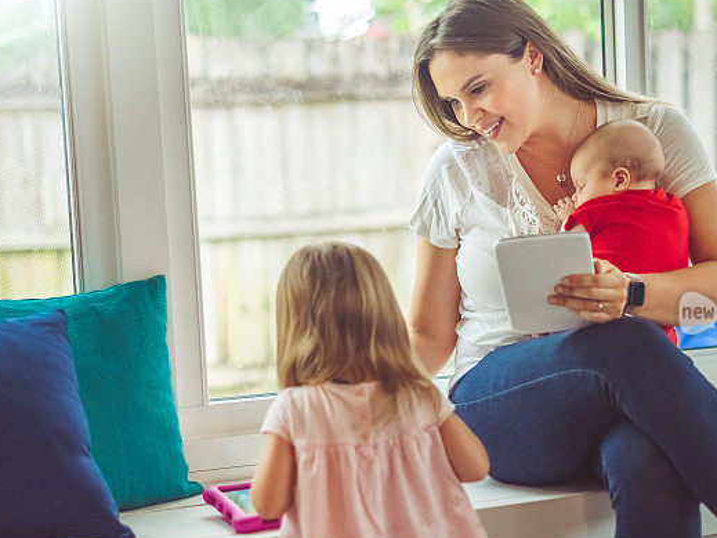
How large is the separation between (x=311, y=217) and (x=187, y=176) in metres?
0.26

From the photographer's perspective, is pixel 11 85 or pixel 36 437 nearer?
pixel 36 437

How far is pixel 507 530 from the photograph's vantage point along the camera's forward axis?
1.58 metres

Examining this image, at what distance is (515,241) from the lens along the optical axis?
4.87 ft

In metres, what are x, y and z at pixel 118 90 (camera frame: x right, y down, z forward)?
(-0.41, -0.30, 1.84)

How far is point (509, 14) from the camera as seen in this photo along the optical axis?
5.94 feet

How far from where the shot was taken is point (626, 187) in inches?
66.4

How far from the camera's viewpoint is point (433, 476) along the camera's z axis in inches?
55.8

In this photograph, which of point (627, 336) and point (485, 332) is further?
point (485, 332)

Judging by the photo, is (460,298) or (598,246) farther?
(460,298)

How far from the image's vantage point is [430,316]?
1.93 m

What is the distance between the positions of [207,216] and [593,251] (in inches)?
28.5

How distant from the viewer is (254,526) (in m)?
1.55

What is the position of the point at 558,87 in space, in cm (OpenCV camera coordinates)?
(35, -32, 186)

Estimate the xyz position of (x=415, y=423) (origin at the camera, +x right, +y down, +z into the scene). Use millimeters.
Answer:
(75, 206, 1399)

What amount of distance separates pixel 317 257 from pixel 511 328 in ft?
1.41

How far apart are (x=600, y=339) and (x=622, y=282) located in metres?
0.09

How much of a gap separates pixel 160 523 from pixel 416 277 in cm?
64

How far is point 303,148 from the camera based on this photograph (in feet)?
6.63

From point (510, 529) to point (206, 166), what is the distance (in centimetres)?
87

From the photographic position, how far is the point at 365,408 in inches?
54.4
